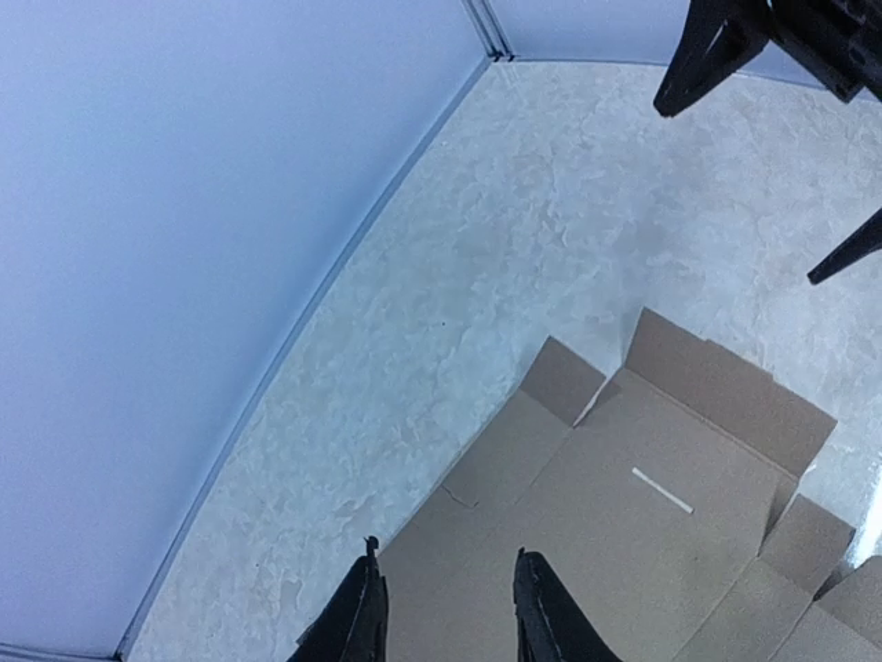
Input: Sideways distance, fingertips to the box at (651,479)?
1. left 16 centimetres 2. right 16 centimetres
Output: 2
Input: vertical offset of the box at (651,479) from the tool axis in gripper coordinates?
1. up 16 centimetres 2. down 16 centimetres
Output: 2
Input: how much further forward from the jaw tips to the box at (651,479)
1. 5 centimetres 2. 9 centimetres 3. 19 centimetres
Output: 3
